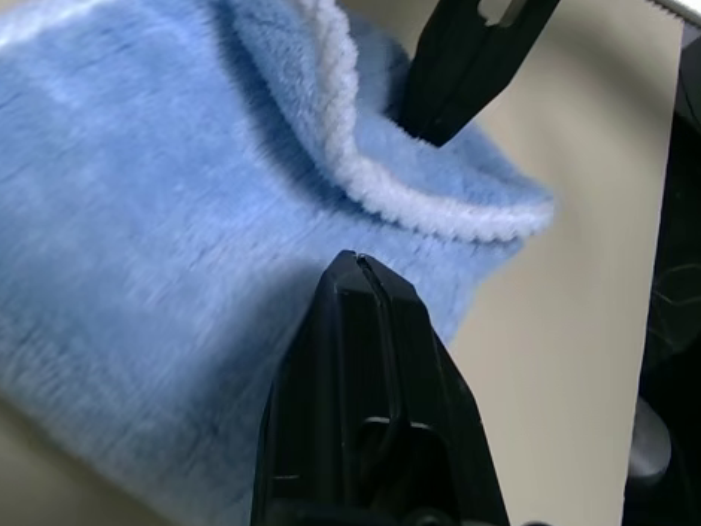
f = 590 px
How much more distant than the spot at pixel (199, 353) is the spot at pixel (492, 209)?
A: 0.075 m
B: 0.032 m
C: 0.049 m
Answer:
C
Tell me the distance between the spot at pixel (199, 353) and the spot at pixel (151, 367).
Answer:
0.010 m
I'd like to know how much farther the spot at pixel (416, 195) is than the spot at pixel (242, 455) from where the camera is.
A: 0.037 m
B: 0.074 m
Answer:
A
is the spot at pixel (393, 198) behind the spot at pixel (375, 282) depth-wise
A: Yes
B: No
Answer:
A
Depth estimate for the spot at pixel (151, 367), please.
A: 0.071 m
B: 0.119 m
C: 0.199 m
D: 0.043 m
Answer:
B
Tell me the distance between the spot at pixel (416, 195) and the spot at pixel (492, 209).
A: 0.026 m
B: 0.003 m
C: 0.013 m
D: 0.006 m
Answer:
A
